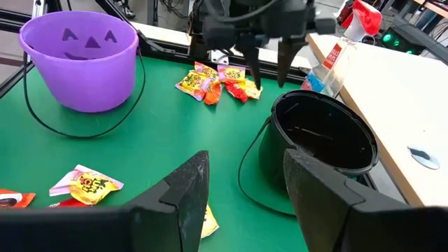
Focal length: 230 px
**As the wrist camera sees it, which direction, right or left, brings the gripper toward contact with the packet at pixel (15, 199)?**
Left.

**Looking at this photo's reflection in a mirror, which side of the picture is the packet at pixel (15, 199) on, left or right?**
Right.

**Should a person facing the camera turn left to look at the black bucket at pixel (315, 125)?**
Yes.

